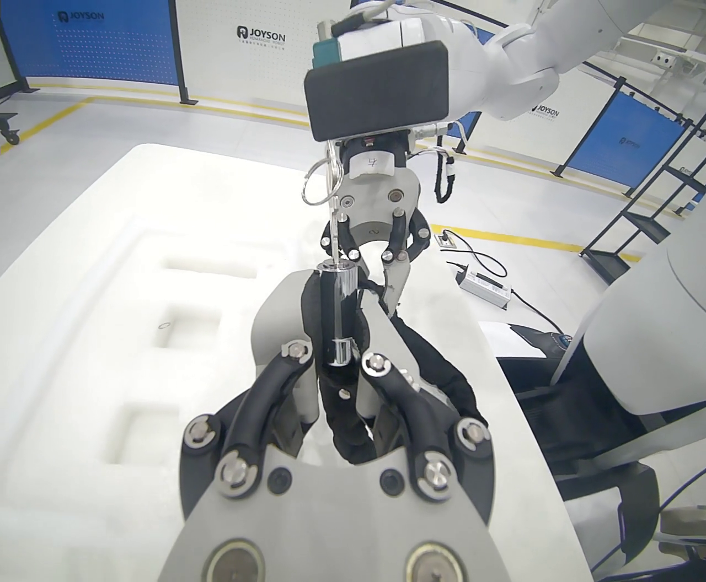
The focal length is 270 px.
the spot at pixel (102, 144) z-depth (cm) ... 163
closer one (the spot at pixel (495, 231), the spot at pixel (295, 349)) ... spot at pixel (295, 349)
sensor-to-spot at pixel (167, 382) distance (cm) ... 20
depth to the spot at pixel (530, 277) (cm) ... 163
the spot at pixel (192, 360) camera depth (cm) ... 22
